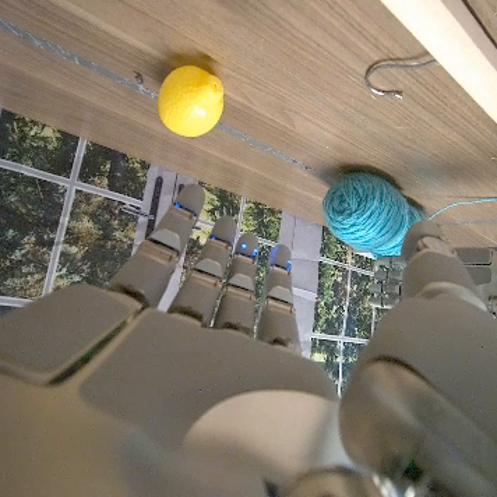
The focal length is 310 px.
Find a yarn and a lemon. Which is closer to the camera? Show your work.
Yarn: at (370, 212), depth ≈ 44.7 cm
Lemon: at (190, 97), depth ≈ 29.8 cm
Compare the depths: 29.8 < 44.7
Answer: lemon
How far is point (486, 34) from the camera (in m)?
0.225
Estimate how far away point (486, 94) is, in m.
0.260
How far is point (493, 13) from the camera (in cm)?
20.9
